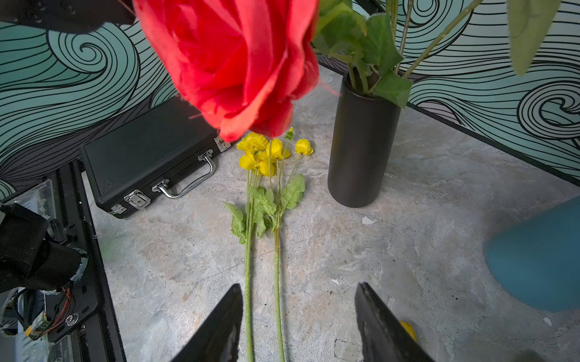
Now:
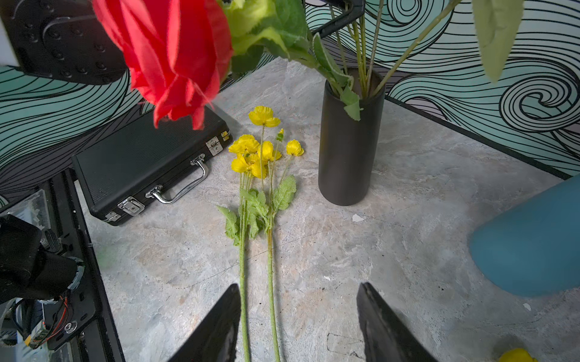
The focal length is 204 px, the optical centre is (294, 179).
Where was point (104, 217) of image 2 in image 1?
[110, 209]
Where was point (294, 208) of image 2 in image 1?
[302, 208]
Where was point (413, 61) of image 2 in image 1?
[428, 63]
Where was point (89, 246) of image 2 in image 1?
[94, 238]
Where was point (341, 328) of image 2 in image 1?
[349, 334]
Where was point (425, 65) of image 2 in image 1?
[441, 67]
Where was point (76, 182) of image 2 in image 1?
[83, 173]
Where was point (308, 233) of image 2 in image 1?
[316, 235]
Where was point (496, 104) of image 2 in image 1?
[513, 109]
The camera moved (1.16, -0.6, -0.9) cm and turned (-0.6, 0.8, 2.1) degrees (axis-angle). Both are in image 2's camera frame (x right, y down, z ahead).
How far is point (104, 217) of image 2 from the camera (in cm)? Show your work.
In image 1: (110, 209)
Lens distortion: small
Without the rotation = (110, 209) rotated by (0.6, -0.8, -2.1) degrees = (106, 214)
Disparity in y = 214 - 217 = -3 px, too small to triangulate
Estimated depth ≈ 38.5 cm
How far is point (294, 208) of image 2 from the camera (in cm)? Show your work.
In image 1: (302, 208)
Lens distortion: small
Without the rotation = (302, 208) rotated by (0.6, -0.8, -2.1) degrees = (300, 206)
Disparity in x = 300 - 294 = 6 px, too small to triangulate
Estimated depth ≈ 40.4 cm
